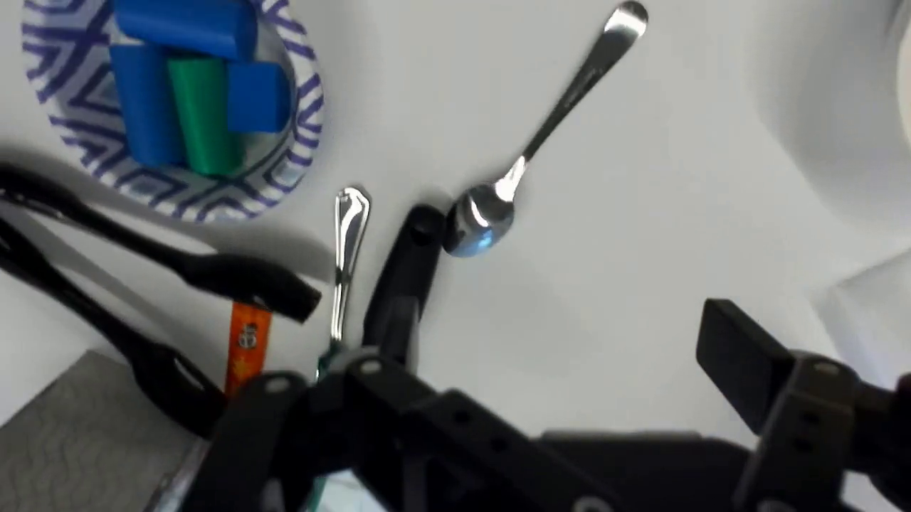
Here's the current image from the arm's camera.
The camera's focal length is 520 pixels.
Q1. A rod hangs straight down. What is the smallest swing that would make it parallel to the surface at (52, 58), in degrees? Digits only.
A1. 46

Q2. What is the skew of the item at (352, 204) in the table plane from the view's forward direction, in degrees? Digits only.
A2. 8

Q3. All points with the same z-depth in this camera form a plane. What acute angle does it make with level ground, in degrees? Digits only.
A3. 28

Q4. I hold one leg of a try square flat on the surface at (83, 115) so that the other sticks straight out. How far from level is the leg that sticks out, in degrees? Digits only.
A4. 38

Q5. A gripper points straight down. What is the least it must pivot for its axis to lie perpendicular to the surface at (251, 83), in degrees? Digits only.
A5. 15

